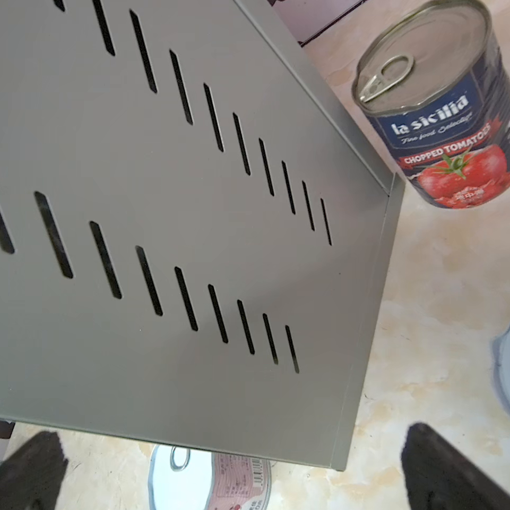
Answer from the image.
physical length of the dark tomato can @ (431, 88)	122 mm
